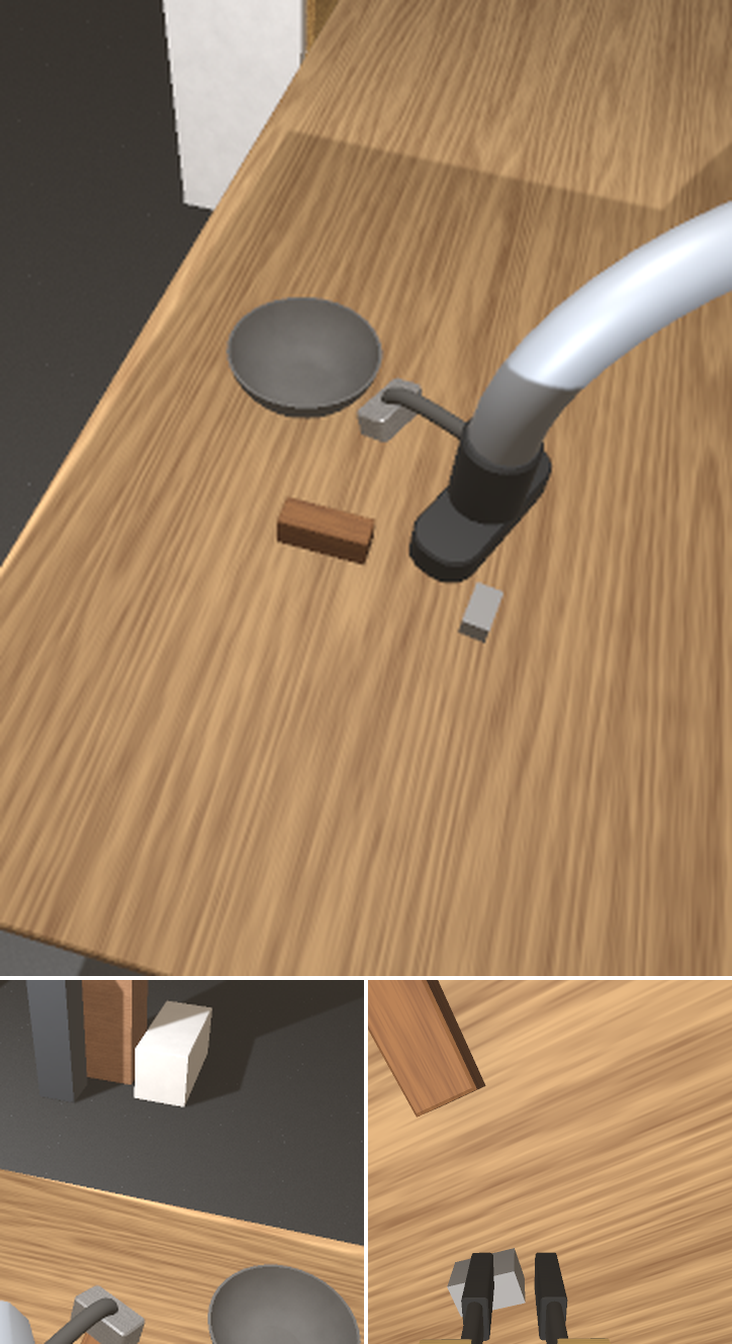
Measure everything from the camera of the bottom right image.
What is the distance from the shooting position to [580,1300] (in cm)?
19.5

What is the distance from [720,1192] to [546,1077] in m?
0.129

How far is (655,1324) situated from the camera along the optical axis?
210 mm

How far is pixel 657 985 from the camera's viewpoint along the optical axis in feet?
0.447

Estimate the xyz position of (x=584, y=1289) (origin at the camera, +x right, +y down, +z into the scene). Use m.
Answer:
(0.022, 0.091, 0.192)

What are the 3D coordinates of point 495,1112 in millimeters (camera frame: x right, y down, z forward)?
(-32, -28, 145)

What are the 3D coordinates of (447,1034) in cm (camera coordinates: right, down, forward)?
(-4.1, -5.0, 9.8)

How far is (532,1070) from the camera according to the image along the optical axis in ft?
0.460

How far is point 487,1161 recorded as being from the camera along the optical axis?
153 millimetres

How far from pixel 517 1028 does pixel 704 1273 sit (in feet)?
0.656

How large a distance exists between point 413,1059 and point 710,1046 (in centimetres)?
14.6

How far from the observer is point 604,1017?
0.450ft

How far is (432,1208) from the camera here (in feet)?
0.519

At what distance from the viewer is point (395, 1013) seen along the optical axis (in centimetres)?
9.3

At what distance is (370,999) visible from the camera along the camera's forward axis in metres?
0.090
